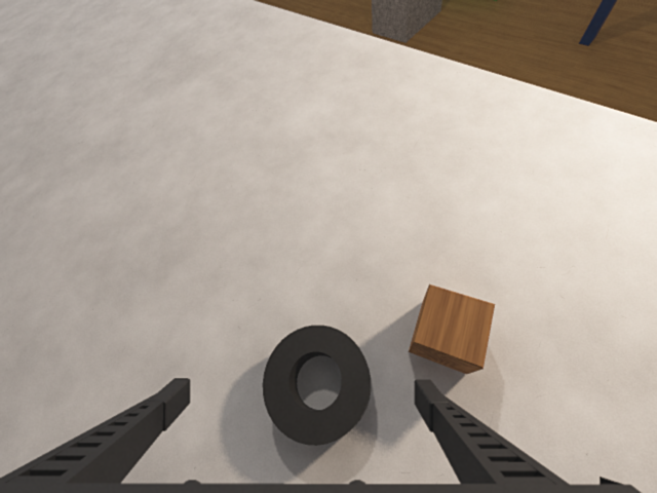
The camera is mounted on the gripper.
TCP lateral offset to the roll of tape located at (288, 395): 1.1 centimetres left
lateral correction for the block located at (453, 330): right
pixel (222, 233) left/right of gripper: left
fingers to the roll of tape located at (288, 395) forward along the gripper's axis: 3.8 centimetres
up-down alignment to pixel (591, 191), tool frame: 10.9 centimetres up
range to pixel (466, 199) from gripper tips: 18.9 centimetres
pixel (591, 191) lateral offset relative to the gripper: 21.0 centimetres right
